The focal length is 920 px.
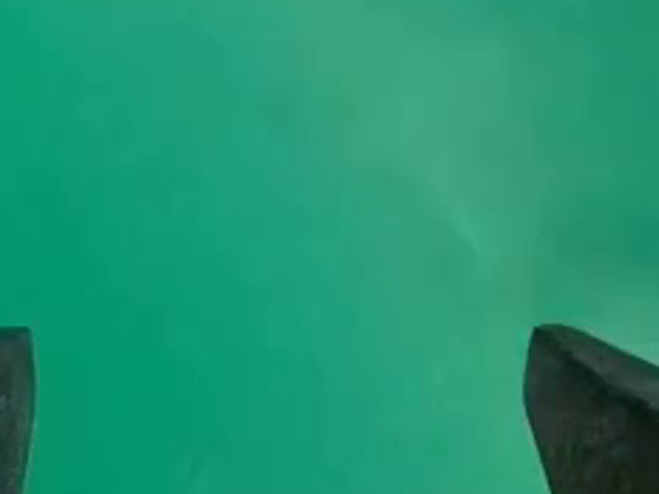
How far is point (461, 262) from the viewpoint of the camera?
0.31 m

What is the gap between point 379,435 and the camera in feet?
1.06

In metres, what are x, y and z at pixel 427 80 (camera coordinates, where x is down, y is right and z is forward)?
(-0.055, 0.031, 0.311)

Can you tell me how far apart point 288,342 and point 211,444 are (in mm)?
52

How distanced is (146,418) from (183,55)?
140mm

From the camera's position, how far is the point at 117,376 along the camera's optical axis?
0.36 meters

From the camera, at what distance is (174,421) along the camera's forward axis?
351 millimetres

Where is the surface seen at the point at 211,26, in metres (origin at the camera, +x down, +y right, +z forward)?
(-0.081, -0.044, 0.335)

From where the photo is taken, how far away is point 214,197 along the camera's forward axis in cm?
34.0

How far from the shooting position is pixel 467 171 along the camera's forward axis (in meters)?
0.31

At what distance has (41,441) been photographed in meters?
0.37

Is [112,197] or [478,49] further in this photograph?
[112,197]

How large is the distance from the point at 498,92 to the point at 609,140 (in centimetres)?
3.7

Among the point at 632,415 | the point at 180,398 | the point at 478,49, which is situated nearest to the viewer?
the point at 632,415

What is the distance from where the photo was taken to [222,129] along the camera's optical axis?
0.34 meters

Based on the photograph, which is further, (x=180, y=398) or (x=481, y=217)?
(x=180, y=398)

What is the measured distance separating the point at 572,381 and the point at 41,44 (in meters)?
0.31

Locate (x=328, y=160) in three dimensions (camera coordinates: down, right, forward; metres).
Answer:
(-0.030, -0.002, 0.324)

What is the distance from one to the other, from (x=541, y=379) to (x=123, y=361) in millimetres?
272

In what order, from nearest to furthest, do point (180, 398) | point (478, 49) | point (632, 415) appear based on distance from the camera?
point (632, 415) → point (478, 49) → point (180, 398)

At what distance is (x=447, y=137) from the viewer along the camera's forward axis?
12.19 inches

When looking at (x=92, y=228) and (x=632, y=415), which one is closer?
(x=632, y=415)

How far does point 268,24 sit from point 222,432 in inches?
5.95
